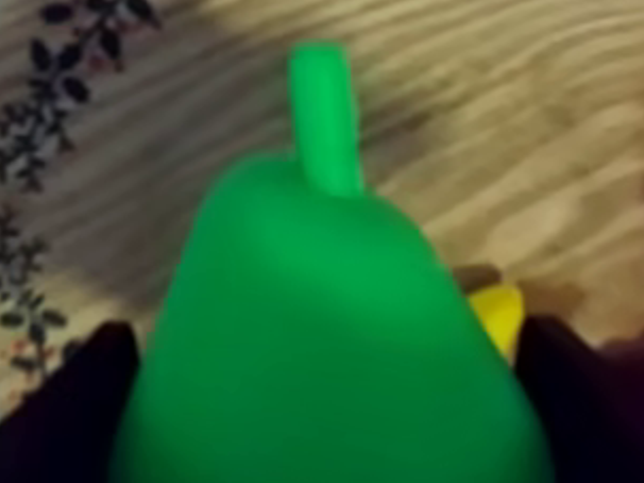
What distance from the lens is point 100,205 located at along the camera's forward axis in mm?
211

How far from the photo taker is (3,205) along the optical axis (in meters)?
0.204

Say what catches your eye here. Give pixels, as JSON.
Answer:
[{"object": "pear", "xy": [326, 386]}]

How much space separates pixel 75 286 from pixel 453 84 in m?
0.117

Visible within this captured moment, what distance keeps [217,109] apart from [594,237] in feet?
0.397

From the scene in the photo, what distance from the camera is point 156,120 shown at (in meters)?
0.204

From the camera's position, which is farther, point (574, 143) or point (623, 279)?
point (623, 279)

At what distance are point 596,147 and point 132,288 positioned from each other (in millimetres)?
139

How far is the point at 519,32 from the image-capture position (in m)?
0.212

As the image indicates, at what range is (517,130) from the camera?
0.225 m

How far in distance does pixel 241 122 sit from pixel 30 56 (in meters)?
0.057

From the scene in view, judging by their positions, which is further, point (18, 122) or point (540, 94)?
point (540, 94)

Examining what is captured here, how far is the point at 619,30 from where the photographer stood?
0.709 feet

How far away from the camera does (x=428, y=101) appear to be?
217mm

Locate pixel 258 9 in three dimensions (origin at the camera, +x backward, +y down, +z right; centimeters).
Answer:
(-19.7, -5.7, -1.6)

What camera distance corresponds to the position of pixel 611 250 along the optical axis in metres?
0.247

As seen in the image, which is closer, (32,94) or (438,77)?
(32,94)

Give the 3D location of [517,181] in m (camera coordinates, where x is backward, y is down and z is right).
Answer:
(-0.232, -0.017, 0.056)
